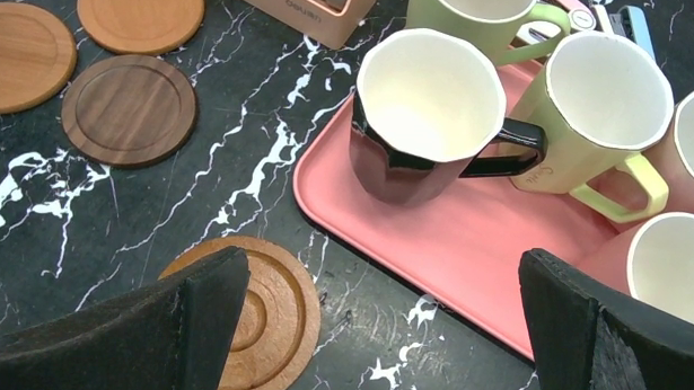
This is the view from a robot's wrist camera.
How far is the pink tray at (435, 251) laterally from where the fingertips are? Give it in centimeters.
right: 3.0 centimeters
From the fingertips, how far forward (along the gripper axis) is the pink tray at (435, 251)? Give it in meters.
approximately 0.116 meters
